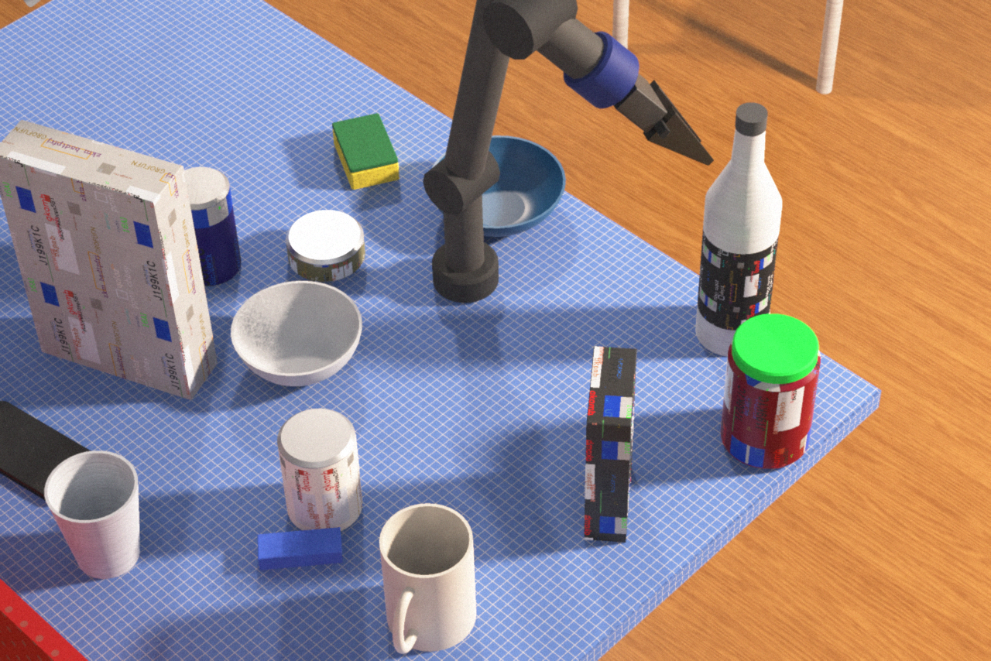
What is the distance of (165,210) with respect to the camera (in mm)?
1928

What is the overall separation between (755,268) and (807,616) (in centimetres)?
95.9

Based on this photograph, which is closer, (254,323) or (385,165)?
(254,323)

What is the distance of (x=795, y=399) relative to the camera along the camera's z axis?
1.949 meters

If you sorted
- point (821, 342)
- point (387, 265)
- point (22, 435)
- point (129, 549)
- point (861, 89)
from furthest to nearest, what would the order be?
point (861, 89), point (821, 342), point (387, 265), point (22, 435), point (129, 549)

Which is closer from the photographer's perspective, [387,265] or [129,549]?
[129,549]

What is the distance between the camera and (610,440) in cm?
185.8

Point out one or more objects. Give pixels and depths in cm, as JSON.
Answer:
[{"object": "bowl", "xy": [296, 332], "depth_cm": 216.0}, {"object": "cup", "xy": [95, 498], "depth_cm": 195.7}]

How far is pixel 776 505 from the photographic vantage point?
117.98 inches

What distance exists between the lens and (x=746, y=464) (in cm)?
202.1

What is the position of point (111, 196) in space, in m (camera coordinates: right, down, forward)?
(-0.362, -0.126, 1.921)

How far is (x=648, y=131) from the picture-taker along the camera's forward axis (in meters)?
1.766

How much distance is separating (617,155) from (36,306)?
161.4 centimetres

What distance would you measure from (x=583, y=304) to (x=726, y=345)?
0.167m

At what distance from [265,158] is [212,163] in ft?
0.200

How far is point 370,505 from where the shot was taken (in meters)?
2.004

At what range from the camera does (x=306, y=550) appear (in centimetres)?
194.4

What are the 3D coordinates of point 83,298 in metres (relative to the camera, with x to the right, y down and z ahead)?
(-0.415, -0.032, 2.055)
